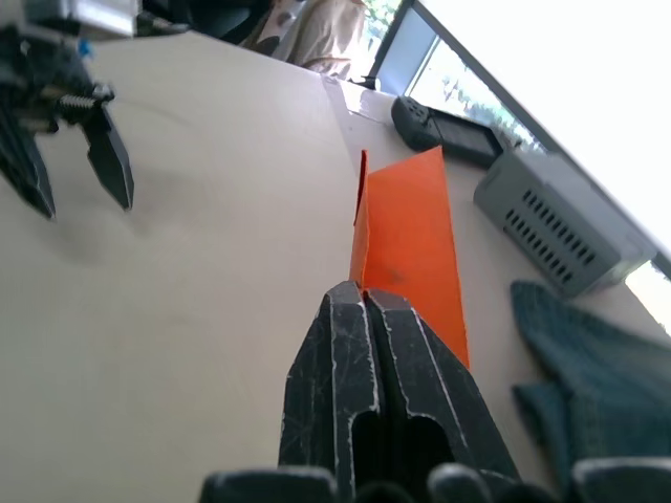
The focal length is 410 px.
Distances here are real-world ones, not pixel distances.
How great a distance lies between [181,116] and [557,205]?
0.440 metres

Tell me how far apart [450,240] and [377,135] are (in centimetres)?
48.3

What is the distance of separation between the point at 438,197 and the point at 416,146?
47.6cm

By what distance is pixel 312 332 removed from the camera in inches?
2.93

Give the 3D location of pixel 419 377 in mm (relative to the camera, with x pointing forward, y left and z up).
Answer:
(63, -13, -20)

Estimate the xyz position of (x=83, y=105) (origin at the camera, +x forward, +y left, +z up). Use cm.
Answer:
(25.6, 16.0, 9.1)

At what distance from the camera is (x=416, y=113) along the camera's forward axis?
603 mm

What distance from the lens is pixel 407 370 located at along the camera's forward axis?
63mm

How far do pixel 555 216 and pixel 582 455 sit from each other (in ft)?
0.950

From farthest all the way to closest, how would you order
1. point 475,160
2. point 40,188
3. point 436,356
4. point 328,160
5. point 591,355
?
point 475,160
point 328,160
point 591,355
point 40,188
point 436,356

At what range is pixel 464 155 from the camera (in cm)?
62.3

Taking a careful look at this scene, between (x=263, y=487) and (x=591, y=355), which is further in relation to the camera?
(x=591, y=355)

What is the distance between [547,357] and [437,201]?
284mm

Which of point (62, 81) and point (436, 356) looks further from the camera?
point (62, 81)

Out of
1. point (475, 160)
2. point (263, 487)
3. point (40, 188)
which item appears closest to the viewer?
point (263, 487)

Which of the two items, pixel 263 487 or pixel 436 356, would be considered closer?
pixel 263 487

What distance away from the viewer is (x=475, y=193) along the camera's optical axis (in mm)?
555

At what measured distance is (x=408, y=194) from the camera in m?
0.149

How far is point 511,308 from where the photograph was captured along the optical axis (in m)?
0.411

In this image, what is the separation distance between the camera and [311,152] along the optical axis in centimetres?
47.9

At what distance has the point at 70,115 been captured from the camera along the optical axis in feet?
0.843

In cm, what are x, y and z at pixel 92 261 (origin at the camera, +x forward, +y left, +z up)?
(26.2, 15.7, -0.8)

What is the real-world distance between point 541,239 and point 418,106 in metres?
0.271
